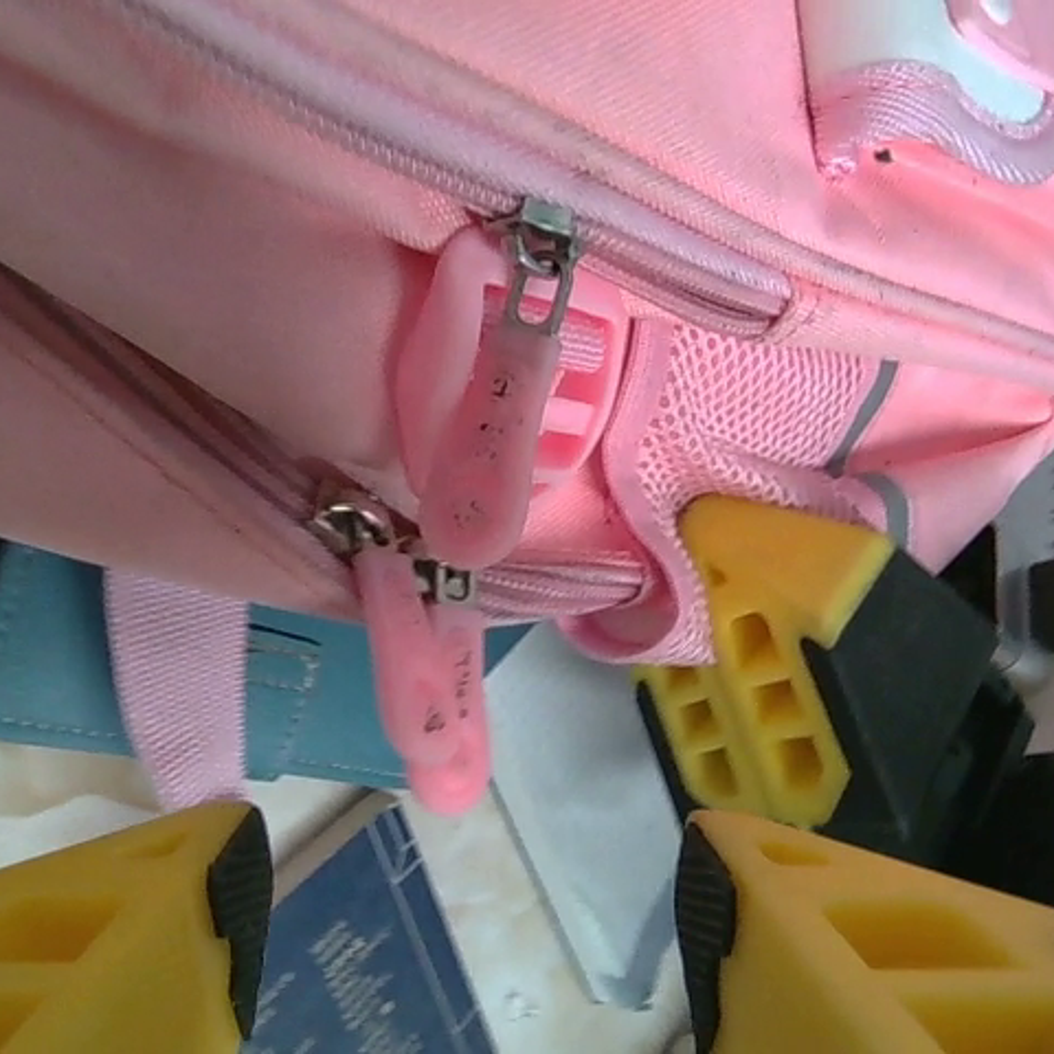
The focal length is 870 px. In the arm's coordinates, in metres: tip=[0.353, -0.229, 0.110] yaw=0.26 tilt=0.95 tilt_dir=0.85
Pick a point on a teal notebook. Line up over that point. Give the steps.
Teal notebook: pixel (64, 659)
Going straight down, the gripper lands at: (126, 743)
Offset right in the picture ~ -0.009 m
Offset up in the picture ~ 0.015 m
Picture right, in the arm's axes = (cos(yaw), sin(yaw)) = (cos(0.26), sin(0.26)) = (0.966, 0.257)
Picture up, in the arm's axes = (-sin(yaw), cos(yaw)) = (-0.257, 0.966)
Move = offset right * picture right + offset up * picture up = -0.009 * (0.966, 0.257) + 0.015 * (-0.257, 0.966) = (-0.013, 0.012) m
New position = tip + move = (0.353, -0.229) + (-0.013, 0.012) = (0.340, -0.217) m
Distance to move = sqrt((-0.013)**2 + 0.012**2) = 0.018 m
Lined up before the move (within 0.02 m)? 0.018 < 0.02, so yes
